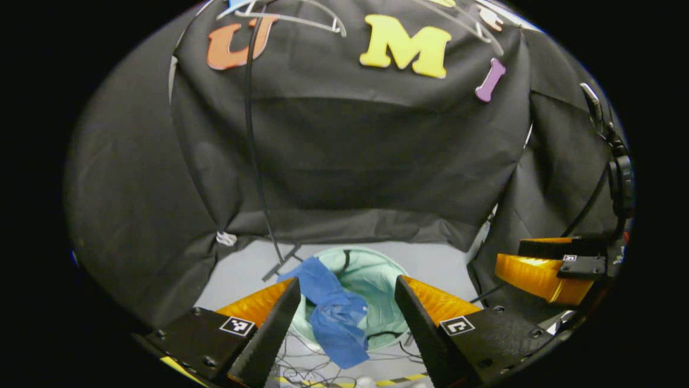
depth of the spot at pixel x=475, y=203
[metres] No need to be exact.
0.89 m

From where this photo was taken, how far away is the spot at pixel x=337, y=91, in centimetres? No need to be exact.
58 cm

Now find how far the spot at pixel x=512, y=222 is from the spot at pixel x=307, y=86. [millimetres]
1128 mm

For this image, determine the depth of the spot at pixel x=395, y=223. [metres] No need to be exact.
1.03 m

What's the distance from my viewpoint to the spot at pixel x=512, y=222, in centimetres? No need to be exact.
67 cm

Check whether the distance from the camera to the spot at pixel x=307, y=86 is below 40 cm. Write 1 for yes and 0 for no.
0

